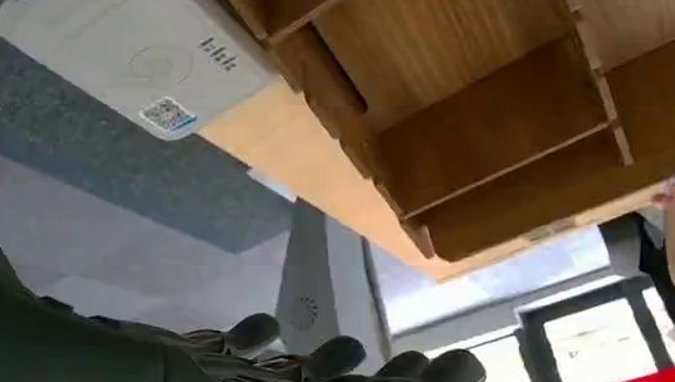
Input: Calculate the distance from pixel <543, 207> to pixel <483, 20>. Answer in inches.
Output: 3.5
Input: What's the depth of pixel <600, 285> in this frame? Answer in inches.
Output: 124.1
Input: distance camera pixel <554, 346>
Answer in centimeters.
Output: 323.4
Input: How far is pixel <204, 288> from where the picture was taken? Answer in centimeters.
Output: 238.0
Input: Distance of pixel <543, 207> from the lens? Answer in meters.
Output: 0.249
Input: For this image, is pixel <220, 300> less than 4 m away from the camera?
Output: yes
